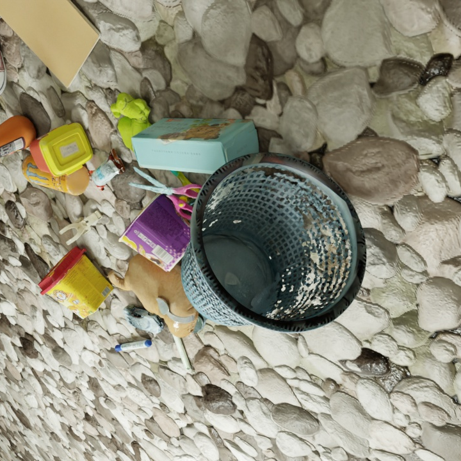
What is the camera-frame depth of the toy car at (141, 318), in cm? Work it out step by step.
Edge pixels: (124, 308), (163, 329)
True size across the view ≈ 9.2 cm
Size in pixels = sqrt((163 - 124)^2 + (329 - 308)^2) = 44 px
Focal length ≈ 590 px
Distance = focal length * true size / size in pixels = 590 * 9.2 / 44 = 123.4 cm
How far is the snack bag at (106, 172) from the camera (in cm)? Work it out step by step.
Edge pixels: (93, 182), (120, 158)
True size across the view ≈ 6.4 cm
Size in pixels = sqrt((120 - 93)^2 + (182 - 158)^2) = 36 px
Distance = focal length * true size / size in pixels = 590 * 6.4 / 36 = 104.9 cm
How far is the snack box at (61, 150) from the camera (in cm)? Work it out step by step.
Edge pixels: (35, 164), (88, 138)
True size across the view ≈ 10.5 cm
Size in pixels = sqrt((88 - 35)^2 + (164 - 138)^2) = 59 px
Distance = focal length * true size / size in pixels = 590 * 10.5 / 59 = 105.0 cm
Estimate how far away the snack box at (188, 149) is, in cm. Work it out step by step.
Edge pixels: (132, 145), (259, 145)
True size across the view ≈ 17.8 cm
Size in pixels = 259 - 132 = 127 px
Distance = focal length * true size / size in pixels = 590 * 17.8 / 127 = 82.7 cm
